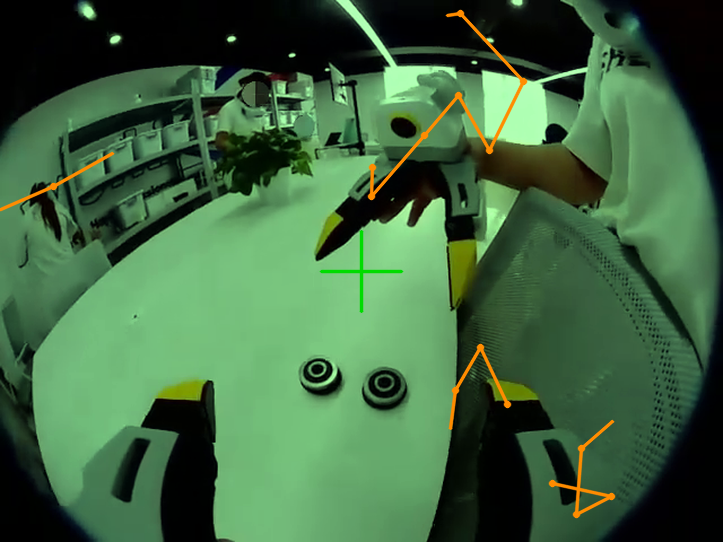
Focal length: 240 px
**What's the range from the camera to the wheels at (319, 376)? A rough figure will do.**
approx. 0.23 meters

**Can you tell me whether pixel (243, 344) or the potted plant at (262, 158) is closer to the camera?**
pixel (243, 344)

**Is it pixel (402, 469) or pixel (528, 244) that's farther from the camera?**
pixel (528, 244)

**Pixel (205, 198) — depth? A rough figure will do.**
approx. 2.37 meters

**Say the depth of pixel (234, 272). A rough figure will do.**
approx. 0.45 meters

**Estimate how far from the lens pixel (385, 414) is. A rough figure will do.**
approx. 0.20 meters

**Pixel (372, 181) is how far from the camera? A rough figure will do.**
approx. 0.22 meters

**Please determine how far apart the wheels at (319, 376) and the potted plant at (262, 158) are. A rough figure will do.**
approx. 0.75 meters

